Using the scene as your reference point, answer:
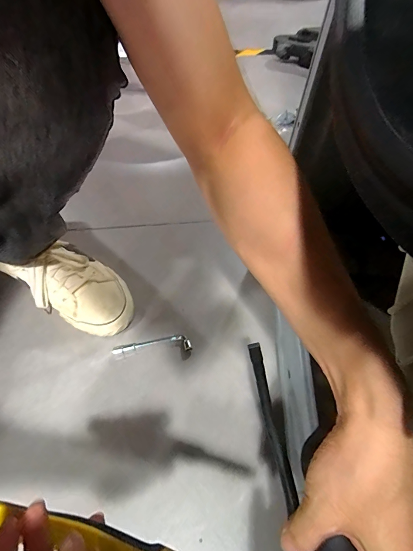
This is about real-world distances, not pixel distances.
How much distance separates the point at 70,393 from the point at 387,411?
373 mm

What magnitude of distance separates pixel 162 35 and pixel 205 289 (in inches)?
14.72

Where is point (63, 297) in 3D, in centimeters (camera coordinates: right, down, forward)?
(-20.0, 3.0, 42.7)

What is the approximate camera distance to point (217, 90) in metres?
0.207

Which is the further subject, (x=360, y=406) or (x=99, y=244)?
(x=99, y=244)

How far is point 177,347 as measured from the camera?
444mm

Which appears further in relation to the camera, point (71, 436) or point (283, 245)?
point (71, 436)

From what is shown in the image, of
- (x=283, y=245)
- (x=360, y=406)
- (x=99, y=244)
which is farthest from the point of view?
(x=99, y=244)

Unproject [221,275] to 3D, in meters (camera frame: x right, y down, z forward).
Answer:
(0.025, -0.002, 0.523)

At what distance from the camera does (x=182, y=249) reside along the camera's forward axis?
0.559 metres

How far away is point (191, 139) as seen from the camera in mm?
241

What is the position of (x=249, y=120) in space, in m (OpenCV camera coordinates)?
(0.033, -0.119, 0.235)

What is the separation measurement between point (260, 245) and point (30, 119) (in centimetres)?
17.1

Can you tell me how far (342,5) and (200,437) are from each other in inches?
18.57

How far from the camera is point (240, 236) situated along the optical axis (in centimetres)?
24.6

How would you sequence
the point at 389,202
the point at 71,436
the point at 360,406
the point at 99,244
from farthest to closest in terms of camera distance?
the point at 99,244 → the point at 71,436 → the point at 389,202 → the point at 360,406

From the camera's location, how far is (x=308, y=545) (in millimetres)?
192

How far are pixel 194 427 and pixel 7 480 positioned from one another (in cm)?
21.9

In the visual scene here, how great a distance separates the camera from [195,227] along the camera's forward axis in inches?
22.73

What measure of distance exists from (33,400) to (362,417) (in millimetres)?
394

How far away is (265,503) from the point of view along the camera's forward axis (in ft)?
1.137

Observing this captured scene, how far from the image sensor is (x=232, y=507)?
34.4 cm

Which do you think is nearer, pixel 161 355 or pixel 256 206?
pixel 256 206
